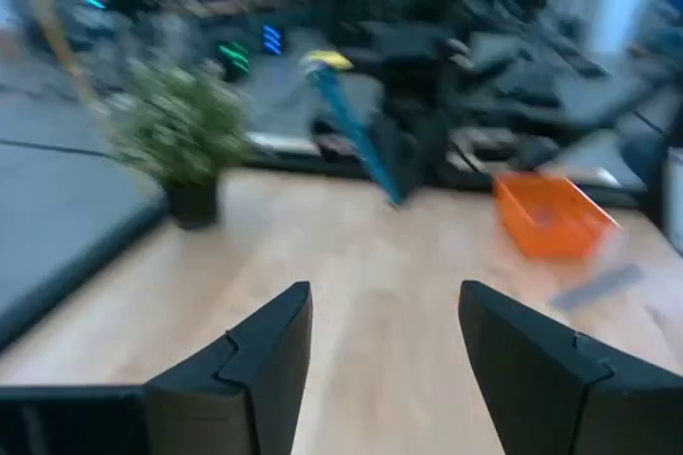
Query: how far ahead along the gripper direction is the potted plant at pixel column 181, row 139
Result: The potted plant at pixel column 181, row 139: 37cm.
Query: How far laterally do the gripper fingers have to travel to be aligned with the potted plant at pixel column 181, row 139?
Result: 20cm to the left, more or less.
